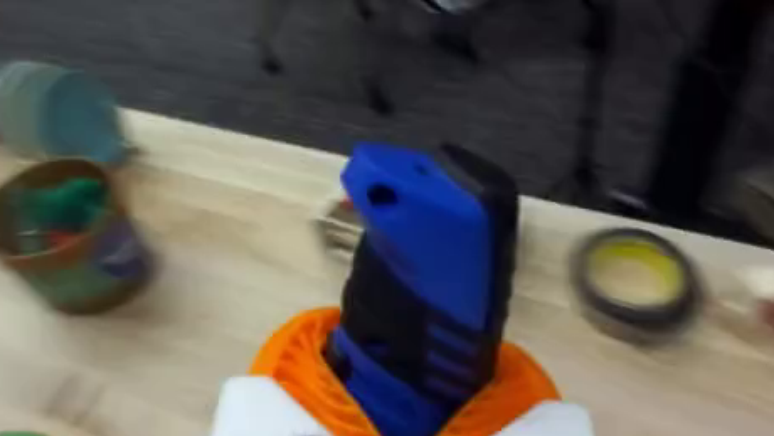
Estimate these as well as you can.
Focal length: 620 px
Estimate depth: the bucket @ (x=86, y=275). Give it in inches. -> about 22.7 in
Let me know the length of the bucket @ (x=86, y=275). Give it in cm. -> about 16.1 cm
